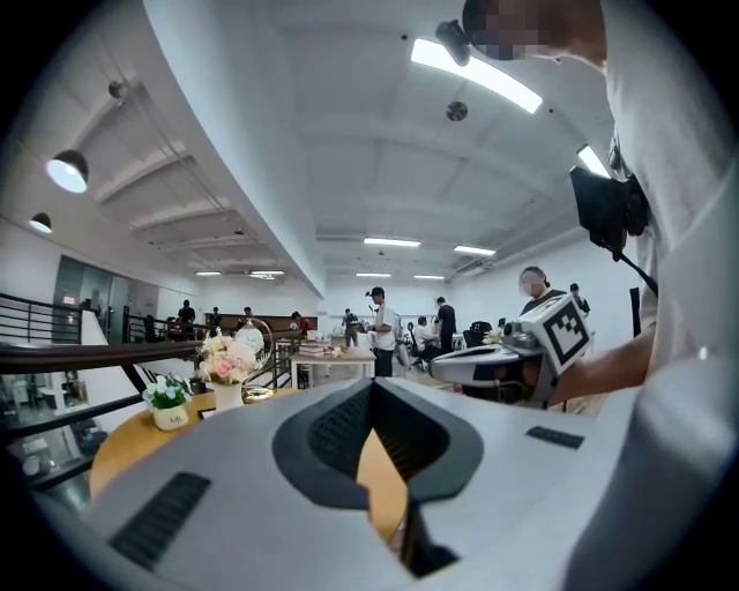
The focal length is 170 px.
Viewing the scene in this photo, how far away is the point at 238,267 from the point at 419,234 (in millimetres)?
5999

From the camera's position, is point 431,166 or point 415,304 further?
point 415,304

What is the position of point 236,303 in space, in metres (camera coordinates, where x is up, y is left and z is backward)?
(-0.252, 4.630, -5.149)

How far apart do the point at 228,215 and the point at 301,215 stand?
1.93 meters

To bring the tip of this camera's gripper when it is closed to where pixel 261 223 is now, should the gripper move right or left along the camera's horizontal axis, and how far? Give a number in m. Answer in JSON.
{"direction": "left", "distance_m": 1.109}

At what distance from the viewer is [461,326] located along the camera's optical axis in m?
5.69

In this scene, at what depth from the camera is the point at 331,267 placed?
558.9cm

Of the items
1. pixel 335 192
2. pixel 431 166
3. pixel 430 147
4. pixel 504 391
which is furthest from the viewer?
pixel 335 192

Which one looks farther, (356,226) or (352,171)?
(356,226)

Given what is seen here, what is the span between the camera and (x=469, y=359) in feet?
0.58

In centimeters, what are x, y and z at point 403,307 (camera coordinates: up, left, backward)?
(-40.4, -112.1, -581.3)

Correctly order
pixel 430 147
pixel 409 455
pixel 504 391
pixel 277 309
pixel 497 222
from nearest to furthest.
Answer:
1. pixel 409 455
2. pixel 504 391
3. pixel 430 147
4. pixel 497 222
5. pixel 277 309

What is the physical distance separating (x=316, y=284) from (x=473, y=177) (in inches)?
169.55

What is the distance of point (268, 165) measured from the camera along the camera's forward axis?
1.40 m

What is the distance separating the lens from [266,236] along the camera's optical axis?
177.3cm

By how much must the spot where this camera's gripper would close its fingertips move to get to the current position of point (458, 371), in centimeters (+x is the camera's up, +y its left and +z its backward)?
(-3.4, -9.4, -6.9)

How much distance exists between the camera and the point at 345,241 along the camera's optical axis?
4.54 meters

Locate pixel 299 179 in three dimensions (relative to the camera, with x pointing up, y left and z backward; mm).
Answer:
(1911, 1159, -2434)

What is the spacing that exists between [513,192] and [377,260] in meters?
4.24

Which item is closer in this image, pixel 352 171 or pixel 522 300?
pixel 352 171

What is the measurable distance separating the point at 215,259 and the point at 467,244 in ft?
27.28

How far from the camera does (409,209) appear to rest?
3491 mm

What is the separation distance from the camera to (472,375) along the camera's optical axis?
17.0 cm

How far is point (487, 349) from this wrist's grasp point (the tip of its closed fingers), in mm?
185

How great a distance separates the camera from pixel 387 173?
262.4 centimetres

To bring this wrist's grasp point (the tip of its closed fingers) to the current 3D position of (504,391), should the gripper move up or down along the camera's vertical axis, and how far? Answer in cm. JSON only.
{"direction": "down", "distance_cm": 6.0}

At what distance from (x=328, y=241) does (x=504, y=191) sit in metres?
4.29
